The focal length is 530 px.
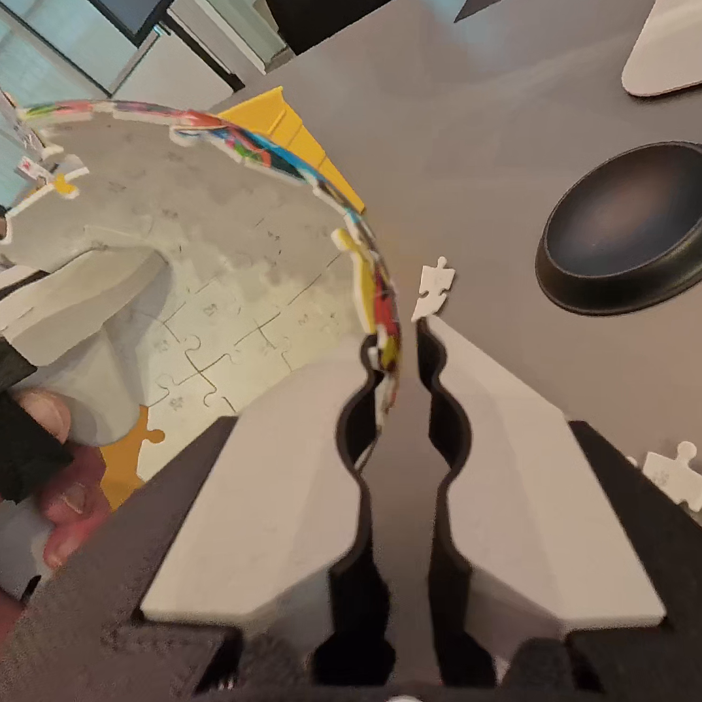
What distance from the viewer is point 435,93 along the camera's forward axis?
1.461ft

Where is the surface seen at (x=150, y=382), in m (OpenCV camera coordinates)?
(-0.075, 0.012, 0.210)

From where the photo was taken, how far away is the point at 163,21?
1616 millimetres

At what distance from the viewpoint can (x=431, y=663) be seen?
182 mm

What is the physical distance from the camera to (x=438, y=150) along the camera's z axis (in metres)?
0.389

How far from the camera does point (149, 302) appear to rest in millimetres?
206

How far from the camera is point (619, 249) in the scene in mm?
205

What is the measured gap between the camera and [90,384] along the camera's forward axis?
190 millimetres

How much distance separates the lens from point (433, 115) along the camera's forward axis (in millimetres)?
425

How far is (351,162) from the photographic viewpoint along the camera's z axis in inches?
19.47
